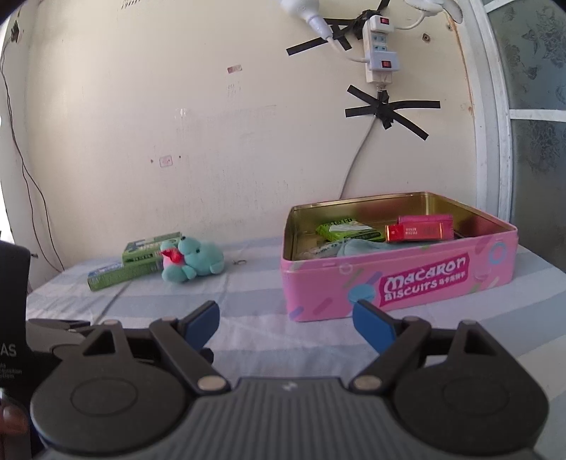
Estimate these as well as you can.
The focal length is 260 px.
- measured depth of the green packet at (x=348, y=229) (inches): 18.2
